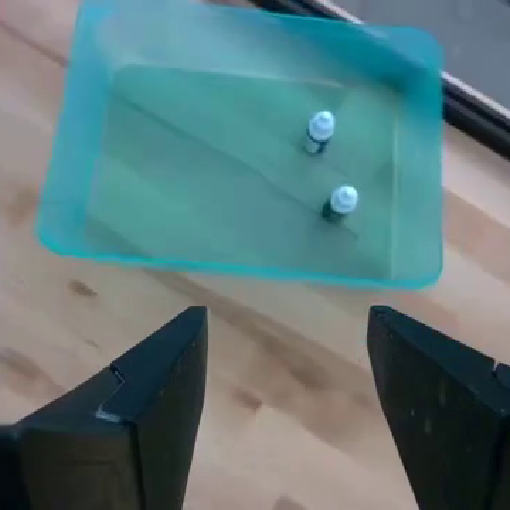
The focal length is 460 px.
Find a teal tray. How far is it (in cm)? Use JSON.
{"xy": [189, 186], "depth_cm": 36.0}
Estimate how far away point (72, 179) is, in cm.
32.3
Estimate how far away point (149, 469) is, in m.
0.06
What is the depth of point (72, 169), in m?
0.32
